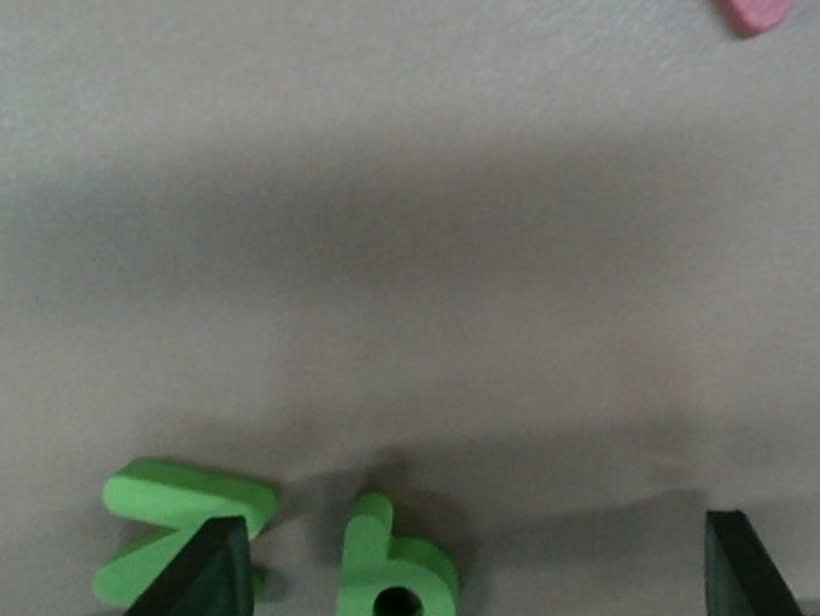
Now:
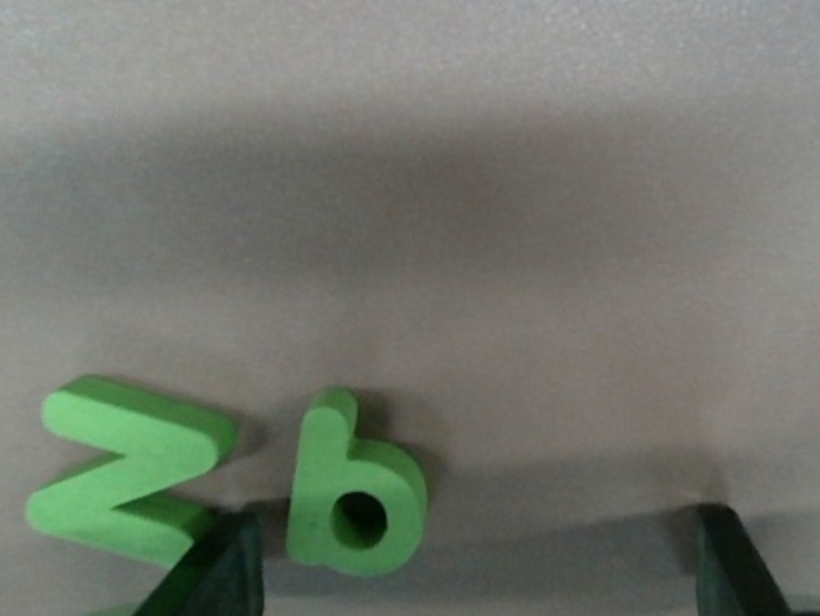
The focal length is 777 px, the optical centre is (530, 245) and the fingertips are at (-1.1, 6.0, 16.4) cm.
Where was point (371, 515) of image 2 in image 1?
[408, 605]
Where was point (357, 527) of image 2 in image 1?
out of view
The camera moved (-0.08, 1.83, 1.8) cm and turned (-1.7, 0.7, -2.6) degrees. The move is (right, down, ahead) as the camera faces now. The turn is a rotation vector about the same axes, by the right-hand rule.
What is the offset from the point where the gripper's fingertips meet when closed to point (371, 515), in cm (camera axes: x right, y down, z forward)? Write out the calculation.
In image 1: (408, 605)
Lens distortion: small
Corrected for the turn = (408, 605) rotated by (1.7, -0.7, 2.6) degrees = (384, 572)
Shift in y = 572 − 515 = 57 px
Pixels from centre = 572 − 245 = 327 px
Depth = (focal length × move down − pixels from centre × move ahead) / shift = (777 × 1.83 − 327 × 1.8) / 57 = (1421.91 − 588.6) / 57 = 833.31 / 57 = 14.6 cm
Right of the camera = (x − centre x) × depth / focal length = (371 − 530) × 14.6 / 777 = -3.0 cm
Down from the camera = (y − centre y) × depth / focal length = (515 − 245) × 14.6 / 777 = 5.1 cm
From the fingertips = (right, down, depth) − fingertips = (-3.0, 5.1, 14.6) − (-1.1, 6.0, 16.4) = (-1.9, -0.9, -1.8) cm
Between the fingers? maybe
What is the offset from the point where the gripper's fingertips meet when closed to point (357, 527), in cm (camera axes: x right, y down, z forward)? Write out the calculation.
In image 1: out of view, so can't triangulate
Estimated depth ≈ 14.6 cm
Right of the camera = (x − centre x) × depth / focal length = (357 − 530) × 14.6 / 777 = -3.3 cm
Down from the camera = (y − centre y) × depth / focal length = (527 − 245) × 14.6 / 777 = 5.3 cm
From the fingertips = (right, down, depth) − fingertips = (-3.3, 5.3, 14.6) − (-1.1, 6.0, 16.4) = (-2.2, -0.7, -1.8) cm
Between the fingers? maybe
